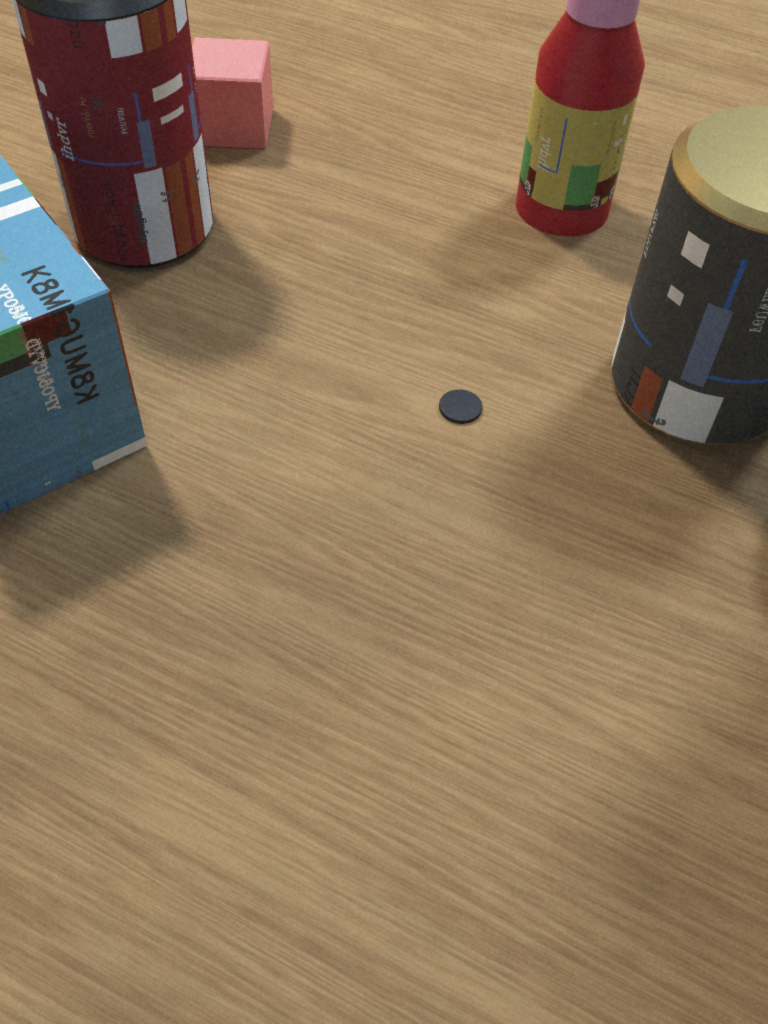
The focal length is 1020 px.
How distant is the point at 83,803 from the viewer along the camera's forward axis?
1.038 ft

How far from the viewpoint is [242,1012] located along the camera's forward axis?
0.282 m

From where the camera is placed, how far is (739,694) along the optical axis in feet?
1.135

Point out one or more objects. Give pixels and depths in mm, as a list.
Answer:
- coin (460,406): 420 mm

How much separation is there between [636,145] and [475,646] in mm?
323

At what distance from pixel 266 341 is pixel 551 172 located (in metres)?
0.155

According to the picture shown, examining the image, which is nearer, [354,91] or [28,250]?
[28,250]

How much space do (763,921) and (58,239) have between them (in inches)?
12.50

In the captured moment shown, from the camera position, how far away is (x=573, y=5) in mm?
421

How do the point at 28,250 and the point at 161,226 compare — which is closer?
the point at 28,250

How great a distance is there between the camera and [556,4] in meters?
0.633

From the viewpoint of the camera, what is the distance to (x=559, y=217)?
486 millimetres

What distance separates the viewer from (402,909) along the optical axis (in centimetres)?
30.0

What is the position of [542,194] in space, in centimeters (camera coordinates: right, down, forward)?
(7.5, -15.0, 48.1)

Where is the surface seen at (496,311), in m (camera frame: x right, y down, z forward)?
(0.051, -0.090, 0.459)

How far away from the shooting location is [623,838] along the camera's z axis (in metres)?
0.315

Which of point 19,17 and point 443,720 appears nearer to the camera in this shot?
point 443,720

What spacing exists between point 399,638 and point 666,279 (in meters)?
0.161
